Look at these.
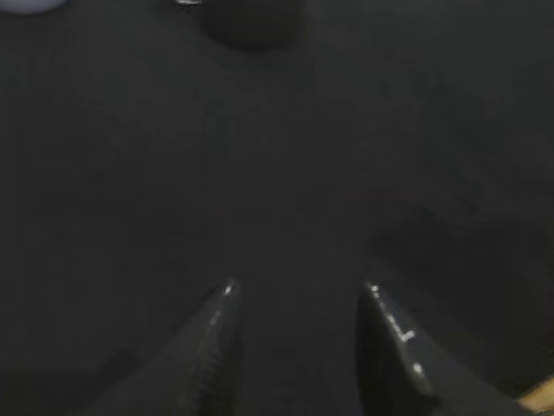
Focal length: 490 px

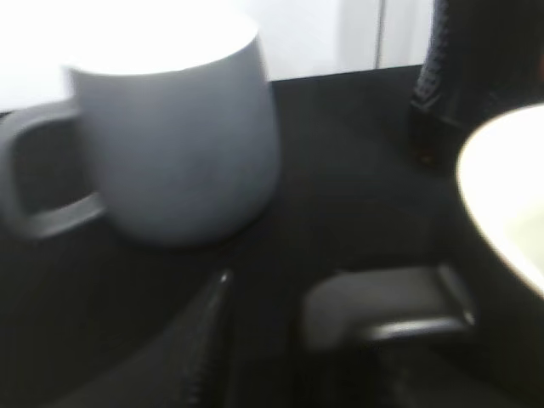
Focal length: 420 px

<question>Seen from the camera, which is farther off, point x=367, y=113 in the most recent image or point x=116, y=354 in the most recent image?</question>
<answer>point x=367, y=113 in the most recent image</answer>
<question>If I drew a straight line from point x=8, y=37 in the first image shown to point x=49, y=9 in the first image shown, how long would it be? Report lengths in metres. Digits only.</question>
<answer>0.041</answer>
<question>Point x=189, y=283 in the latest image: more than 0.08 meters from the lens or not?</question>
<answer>yep</answer>
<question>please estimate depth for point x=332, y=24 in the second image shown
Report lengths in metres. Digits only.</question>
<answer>0.297</answer>
